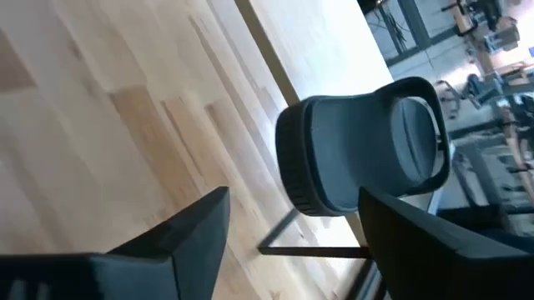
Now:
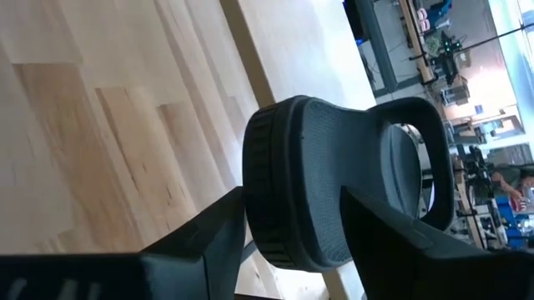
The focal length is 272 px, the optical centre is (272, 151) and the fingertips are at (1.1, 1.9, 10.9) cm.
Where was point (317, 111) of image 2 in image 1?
[326, 106]
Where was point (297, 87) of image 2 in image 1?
[314, 76]
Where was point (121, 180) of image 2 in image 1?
[188, 167]
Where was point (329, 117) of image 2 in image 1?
[338, 108]
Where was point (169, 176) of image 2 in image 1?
[221, 160]
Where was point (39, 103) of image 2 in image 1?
[128, 120]
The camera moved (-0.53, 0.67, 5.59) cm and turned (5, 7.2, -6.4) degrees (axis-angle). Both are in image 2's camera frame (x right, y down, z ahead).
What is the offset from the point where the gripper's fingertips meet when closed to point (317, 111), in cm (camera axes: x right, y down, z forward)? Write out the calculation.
Match in image 1: (326, 106)
Lens distortion: small
Without the rotation = (326, 106) rotated by (-5, -7.2, 6.4) degrees = (294, 135)
Shift in y = 135 − 111 = 24 px
Pixels from centre = 135 − 151 = -16 px
Depth = (focal length × move down − pixels from centre × move ahead) / shift = (272 × 0.67 − (-16) × 5.59) / 24 = (182.24 − (-89.44)) / 24 = 271.68 / 24 = 11.3 cm
Right of the camera = (x − centre x) × depth / focal length = (317 − 272) × 11.3 / 272 = 1.9 cm
Down from the camera = (y − centre y) × depth / focal length = (111 − 151) × 11.3 / 272 = -1.7 cm
Offset = (right, down, depth) − fingertips = (1.9, -1.7, 11.3) − (1.1, 1.9, 10.9) = (0.8, -3.6, 0.4) cm
Would closing now pinch that exact spot? no
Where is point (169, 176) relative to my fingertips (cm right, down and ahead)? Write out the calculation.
Match in image 1: (221, 160)
Lens distortion: small, but the parallax is too slight for a reliable depth
Depth ≈ 25.5 cm
Right of the camera = (x − centre x) × depth / focal length = (169 − 272) × 25.5 / 272 = -9.7 cm
Down from the camera = (y − centre y) × depth / focal length = (176 − 151) × 25.5 / 272 = 2.3 cm
Offset = (right, down, depth) − fingertips = (-9.7, 2.3, 25.5) − (1.1, 1.9, 10.9) = (-10.8, 0.4, 14.6) cm
Would closing now pinch that exact spot? no
